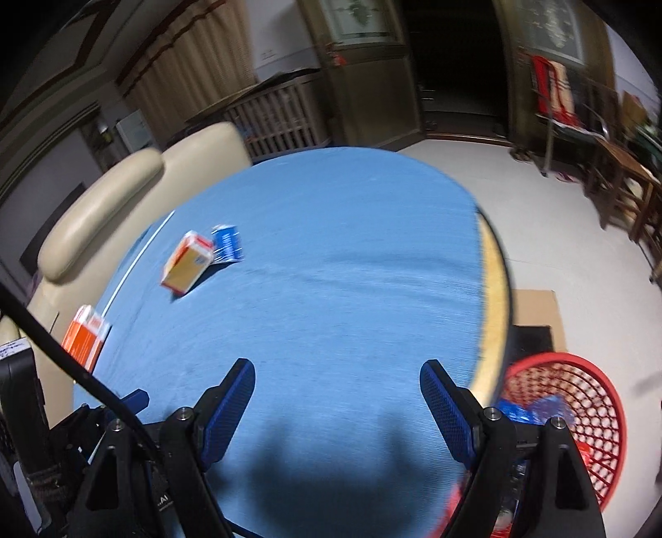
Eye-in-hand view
Question: For this image, determine the depth of the spot at pixel (269, 99). I need it in cm. Don't use digits.
Answer: one hundred fifty-nine centimetres

Question: Checking: how far is the spot at pixel (344, 247) from the spot at pixel (159, 409) (cm)? Don't use digits.
Answer: thirty-one centimetres

Question: Identify the one closer to the camera: the spot at pixel (262, 349) or the spot at pixel (518, 272).
Answer: the spot at pixel (262, 349)

Question: Estimate the camera's range to the spot at pixel (344, 247). I need it in cm. Don't use digits.
Answer: thirty-two centimetres

Question: Find the distance between the spot at pixel (495, 356) and the camera. I need it in cm. Don't use digits.
Answer: eighteen centimetres

